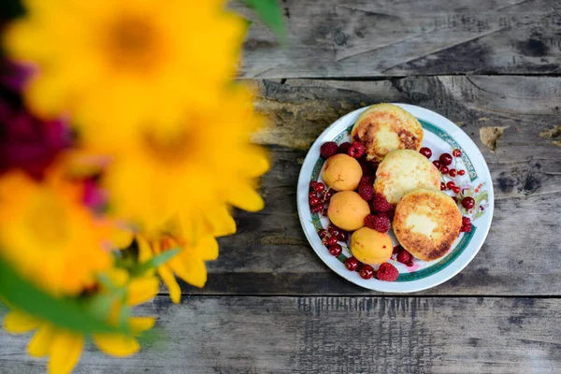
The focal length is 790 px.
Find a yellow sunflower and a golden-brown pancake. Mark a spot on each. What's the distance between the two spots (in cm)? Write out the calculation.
Yellow sunflower: at (192, 170), depth ~ 45.0 cm
Golden-brown pancake: at (426, 222), depth ~ 83.3 cm
Gap in the image plane ~ 21.1 cm
Depth gap = 83.3 - 45.0 = 38.3 cm
Straight-line distance = sqrt(gap in the image plane**2 + depth gap**2) = sqrt(21.1**2 + 38.3**2) = 43.7 cm
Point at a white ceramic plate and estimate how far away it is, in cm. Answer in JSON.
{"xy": [469, 184], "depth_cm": 88.0}
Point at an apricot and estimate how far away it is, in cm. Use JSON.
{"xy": [371, 246], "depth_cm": 83.0}
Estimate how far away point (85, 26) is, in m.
0.427
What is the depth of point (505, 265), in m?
0.903
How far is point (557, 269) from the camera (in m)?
0.901
